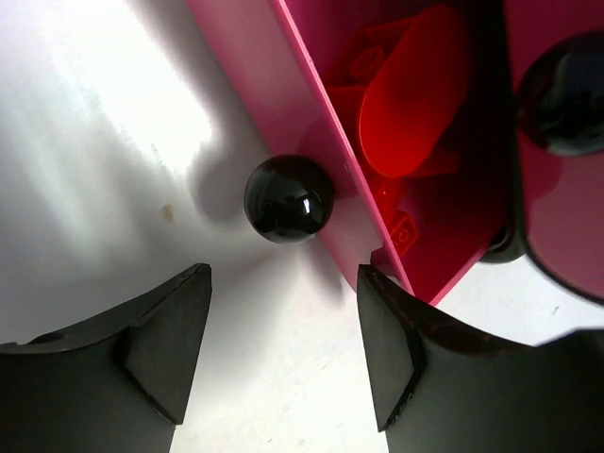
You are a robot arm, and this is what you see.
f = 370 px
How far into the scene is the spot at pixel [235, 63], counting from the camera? About 4.9 inches.
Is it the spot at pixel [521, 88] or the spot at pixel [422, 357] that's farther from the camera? That would be the spot at pixel [521, 88].
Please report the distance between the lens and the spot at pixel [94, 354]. Somewhere near 2.6 inches.
